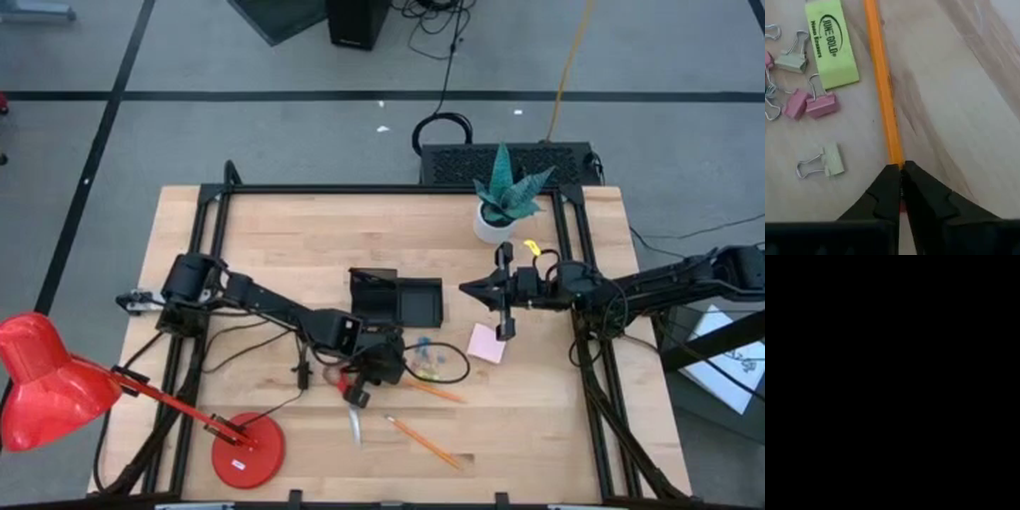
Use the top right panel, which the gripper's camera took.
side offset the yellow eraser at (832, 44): Left by 0.026 metres
